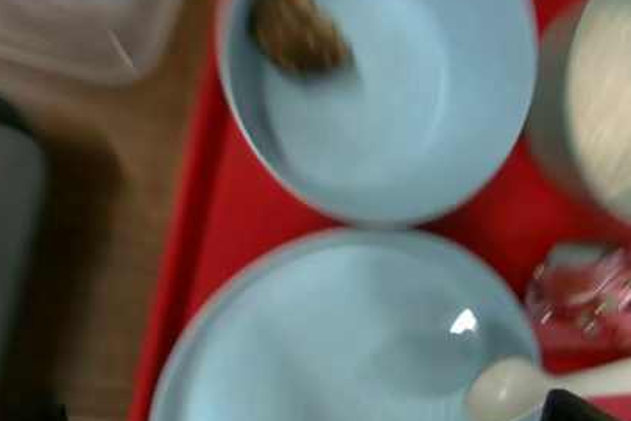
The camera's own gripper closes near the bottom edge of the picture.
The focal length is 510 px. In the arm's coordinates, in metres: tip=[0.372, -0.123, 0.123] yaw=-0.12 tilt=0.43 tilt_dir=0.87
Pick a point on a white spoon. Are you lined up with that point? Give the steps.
White spoon: at (510, 390)
Where the gripper would land: (234, 288)
Offset right in the image: about 0.125 m
Offset up in the image: about -0.049 m
Image right, in the arm's axes = (cos(yaw), sin(yaw)) = (cos(-0.12), sin(-0.12)) = (0.993, -0.120)
Image up, in the arm's axes = (-sin(yaw), cos(yaw)) = (0.120, 0.993)
Move = offset right * image right + offset up * image up = 0.125 * (0.993, -0.120) + (-0.049) * (0.120, 0.993) = (0.118, -0.064) m
Target = tip + move = (0.372, -0.123) + (0.118, -0.064) = (0.490, -0.187) m
Distance to move = sqrt(0.118^2 + (-0.064)^2) = 0.134 m
Lined up (within 0.02 m)? 0.134 >= 0.02, so no
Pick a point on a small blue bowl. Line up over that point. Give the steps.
Small blue bowl: at (385, 134)
Where the gripper would land: (234, 288)
Offset right in the image: about 0.070 m
Offset up in the image: about 0.067 m
Image right, in the arm's axes = (cos(yaw), sin(yaw)) = (cos(-0.12), sin(-0.12)) = (0.993, -0.120)
Image up, in the arm's axes = (-sin(yaw), cos(yaw)) = (0.120, 0.993)
Move = offset right * image right + offset up * image up = 0.070 * (0.993, -0.120) + 0.067 * (0.120, 0.993) = (0.078, 0.058) m
Target = tip + move = (0.372, -0.123) + (0.078, 0.058) = (0.450, -0.065) m
Distance to move = sqrt(0.078^2 + 0.058^2) = 0.097 m
Already lined up (within 0.02 m)? 0.097 >= 0.02, so no
